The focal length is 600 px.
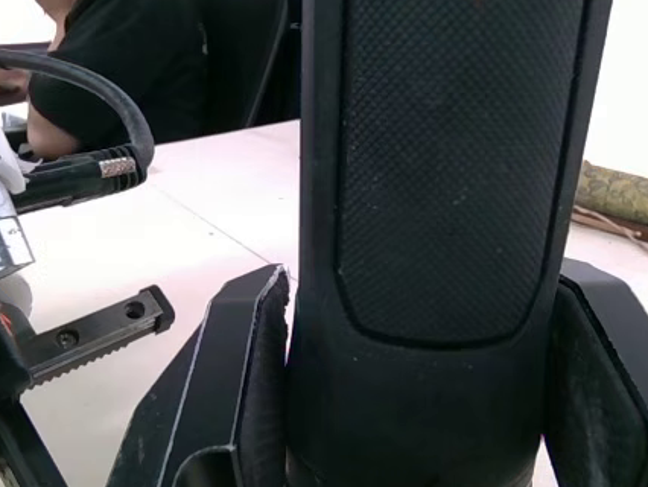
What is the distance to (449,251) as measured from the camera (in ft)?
0.22

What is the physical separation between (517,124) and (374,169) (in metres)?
0.02

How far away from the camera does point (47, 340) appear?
6.48 inches

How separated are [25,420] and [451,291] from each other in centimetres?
12.0

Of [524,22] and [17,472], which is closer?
[524,22]

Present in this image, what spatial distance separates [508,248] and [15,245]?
84 mm

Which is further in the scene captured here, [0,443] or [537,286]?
[0,443]

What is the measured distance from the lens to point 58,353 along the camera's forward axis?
0.16 m

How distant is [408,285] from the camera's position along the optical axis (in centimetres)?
6.8

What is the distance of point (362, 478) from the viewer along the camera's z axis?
7.6 cm

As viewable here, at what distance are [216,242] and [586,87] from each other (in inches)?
16.90

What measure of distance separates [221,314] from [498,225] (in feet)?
0.12

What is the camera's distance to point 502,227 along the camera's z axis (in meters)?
0.07

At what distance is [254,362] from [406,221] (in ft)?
0.08

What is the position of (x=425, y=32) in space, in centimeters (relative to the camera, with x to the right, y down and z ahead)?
(1.0, -2.1, 6.1)

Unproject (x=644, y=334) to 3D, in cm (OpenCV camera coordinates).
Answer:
(3.7, 1.1, 6.8)

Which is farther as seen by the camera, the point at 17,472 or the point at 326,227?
the point at 17,472

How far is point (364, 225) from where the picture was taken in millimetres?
68

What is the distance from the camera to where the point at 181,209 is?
0.54m

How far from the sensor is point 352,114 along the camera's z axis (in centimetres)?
6.6

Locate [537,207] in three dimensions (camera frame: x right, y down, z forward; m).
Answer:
(0.024, -0.004, 0.067)
